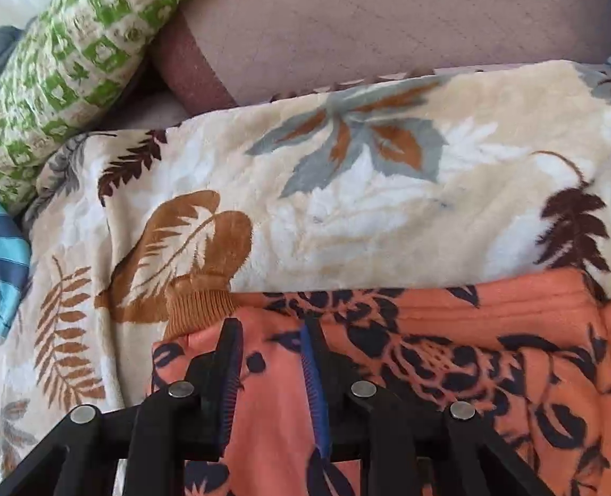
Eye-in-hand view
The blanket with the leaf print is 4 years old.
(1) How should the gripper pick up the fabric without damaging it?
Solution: Pinch a loose fold gently and lift it slowly so the fabric doesn't stretch or snag.
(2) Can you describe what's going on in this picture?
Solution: A black two-fingered gripper is reaching over an orange piece of clothing with a dark floral print. The clothing lies on a cream blanket decorated with brown and grey leaves. A green and white patterned cushion sits in the upper left corner, near a plain mauve surface.
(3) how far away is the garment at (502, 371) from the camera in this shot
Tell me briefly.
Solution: From where the picture was taken, the garment at (502, 371) is about 0.103 meters away.
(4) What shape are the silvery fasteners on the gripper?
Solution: Round
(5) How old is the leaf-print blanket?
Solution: 4 years old
